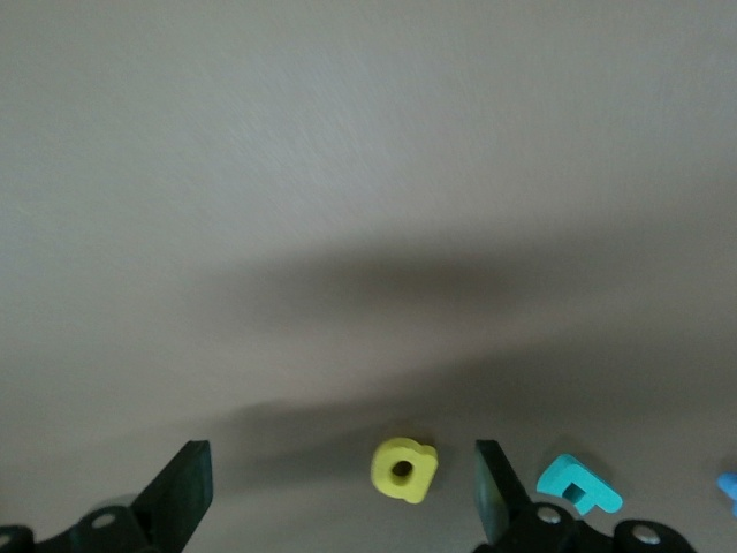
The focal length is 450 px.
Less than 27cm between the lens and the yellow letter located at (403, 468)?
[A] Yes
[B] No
A
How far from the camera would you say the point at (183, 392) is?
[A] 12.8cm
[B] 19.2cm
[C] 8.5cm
B
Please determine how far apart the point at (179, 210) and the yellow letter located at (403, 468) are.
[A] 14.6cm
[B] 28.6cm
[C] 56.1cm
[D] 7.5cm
A
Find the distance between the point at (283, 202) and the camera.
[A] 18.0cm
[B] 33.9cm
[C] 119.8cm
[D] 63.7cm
A
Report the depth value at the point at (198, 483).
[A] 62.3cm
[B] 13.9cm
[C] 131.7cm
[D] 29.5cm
B
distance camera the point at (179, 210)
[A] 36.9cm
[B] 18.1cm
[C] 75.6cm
B
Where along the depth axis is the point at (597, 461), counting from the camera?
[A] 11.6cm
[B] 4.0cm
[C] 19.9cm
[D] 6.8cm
C
